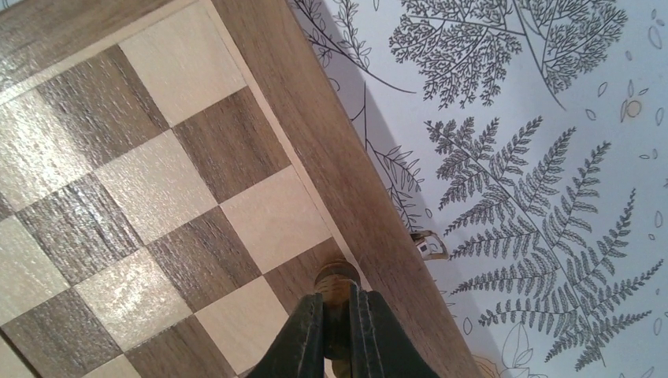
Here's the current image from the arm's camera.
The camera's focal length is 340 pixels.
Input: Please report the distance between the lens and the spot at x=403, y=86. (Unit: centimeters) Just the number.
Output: 14.4
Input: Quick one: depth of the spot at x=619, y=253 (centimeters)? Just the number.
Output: 16.9
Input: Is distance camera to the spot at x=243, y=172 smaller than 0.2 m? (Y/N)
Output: Y
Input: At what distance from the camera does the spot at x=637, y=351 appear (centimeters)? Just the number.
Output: 17.9
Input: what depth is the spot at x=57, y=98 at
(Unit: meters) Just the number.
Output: 0.109
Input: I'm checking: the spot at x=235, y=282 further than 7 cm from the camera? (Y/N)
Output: Y
